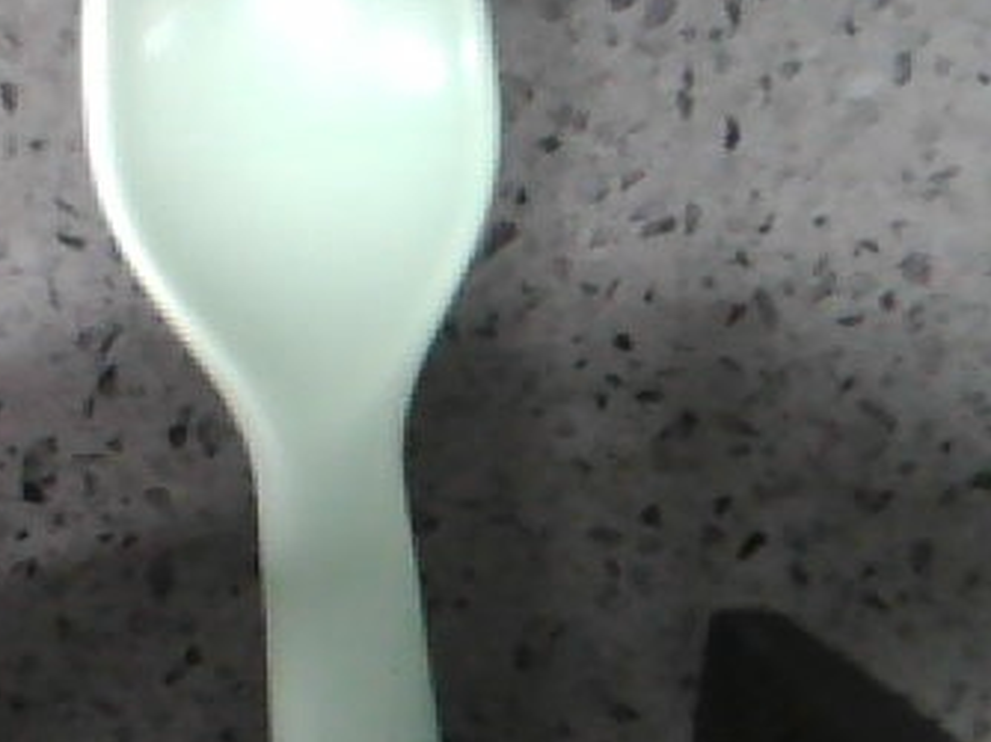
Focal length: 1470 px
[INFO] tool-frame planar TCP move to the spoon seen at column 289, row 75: left by 0.0 inches / up by 1.9 inches
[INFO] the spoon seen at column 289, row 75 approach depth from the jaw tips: 0.8 inches
